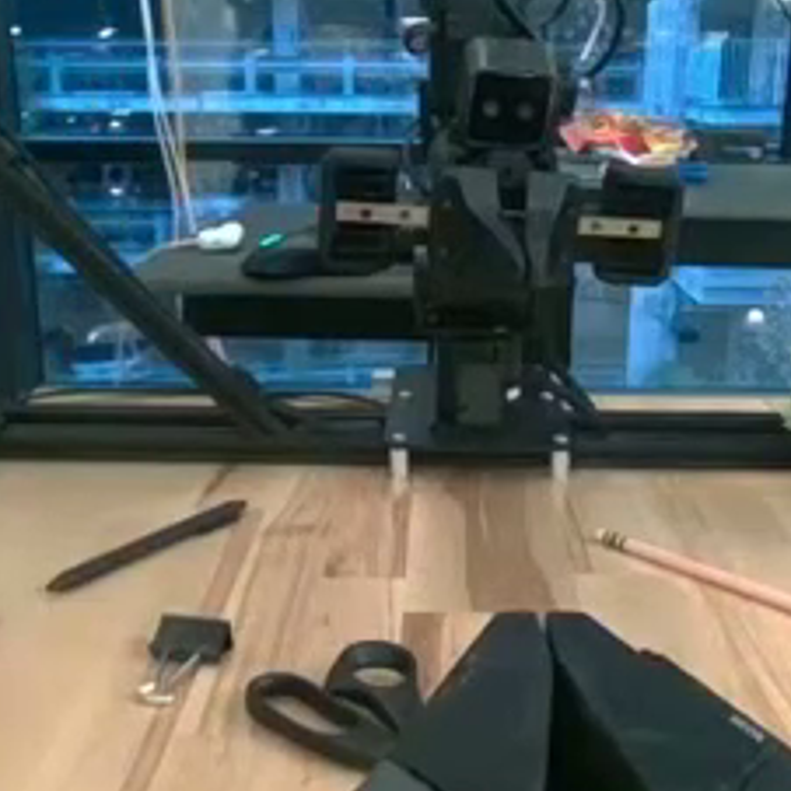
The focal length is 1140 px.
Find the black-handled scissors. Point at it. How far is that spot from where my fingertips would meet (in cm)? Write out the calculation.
Where the fingertips would meet: at (558, 651), depth ≈ 10.9 cm
Black-handled scissors: at (344, 719), depth ≈ 45.1 cm
Forward = object depth - fingertip depth = 45.1 - 10.9 = 34.2 cm
Right of the fingertips ≈ -5.1 cm
Down from the fingertips ≈ 8.5 cm
Total distance = sqrt(forward^2 + right^2 + down^2) = sqrt(34.2^2 + (-5.1)^2 + 8.5^2) = 35.6 cm
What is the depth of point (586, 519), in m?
0.67
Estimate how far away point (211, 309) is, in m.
1.04
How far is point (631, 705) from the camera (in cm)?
8.2
